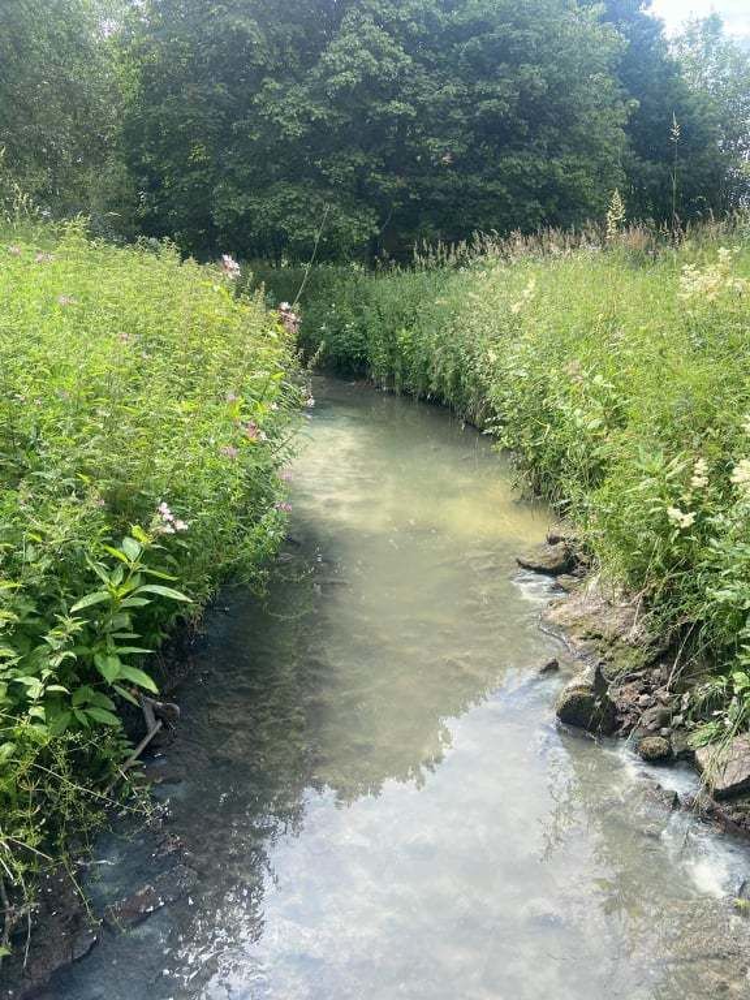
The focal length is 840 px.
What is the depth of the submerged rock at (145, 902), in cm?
327.9
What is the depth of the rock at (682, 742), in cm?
427.0
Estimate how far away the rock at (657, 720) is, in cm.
449.2
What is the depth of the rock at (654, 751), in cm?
428.5
